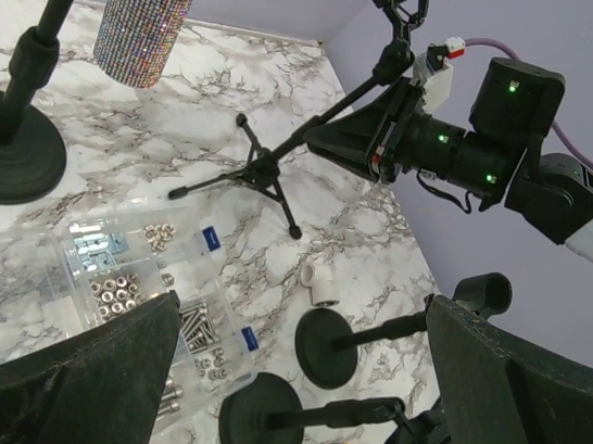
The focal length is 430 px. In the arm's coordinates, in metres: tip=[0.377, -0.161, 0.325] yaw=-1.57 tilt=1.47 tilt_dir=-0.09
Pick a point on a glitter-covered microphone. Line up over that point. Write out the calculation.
Glitter-covered microphone: pixel (144, 15)
Where the gripper would land: (50, 421)
Gap right in the image ≈ -0.073 m (measured parallel to the ground, though from here the point appears right of the landing spot)
Gap up in the image ≈ 0.161 m
Image right, in the arm's axes = (cos(yaw), sin(yaw)) = (cos(-1.57), sin(-1.57)) = (0.001, -1.000)
Image up, in the arm's axes = (-sin(yaw), cos(yaw)) = (1.000, 0.001)
Move = gap right × image right + gap up × image up = -0.073 × (0.001, -1.000) + 0.161 × (1.000, 0.001) = (0.161, 0.073) m
Goal = tip + move = (0.377, -0.161) + (0.161, 0.073) = (0.538, -0.088) m
Length of the move = √(0.161² + 0.073²) = 0.177 m
Already lined up (within 0.02 m)? 0.177 ≥ 0.02, so no
